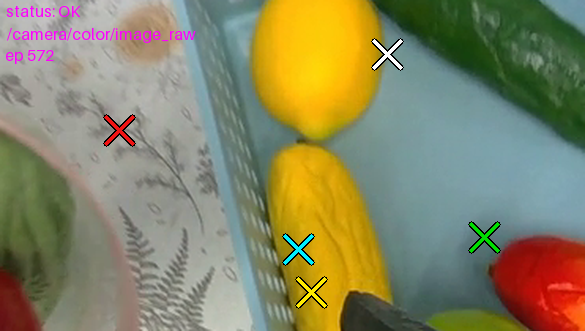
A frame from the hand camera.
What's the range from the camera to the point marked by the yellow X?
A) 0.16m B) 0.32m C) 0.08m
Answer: B
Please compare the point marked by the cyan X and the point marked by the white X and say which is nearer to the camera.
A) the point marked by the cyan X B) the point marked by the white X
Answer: A
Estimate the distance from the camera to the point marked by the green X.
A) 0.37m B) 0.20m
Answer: A
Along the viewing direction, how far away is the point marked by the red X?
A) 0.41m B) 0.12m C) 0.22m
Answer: A
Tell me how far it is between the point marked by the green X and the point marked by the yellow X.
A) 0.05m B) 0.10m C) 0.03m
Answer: B
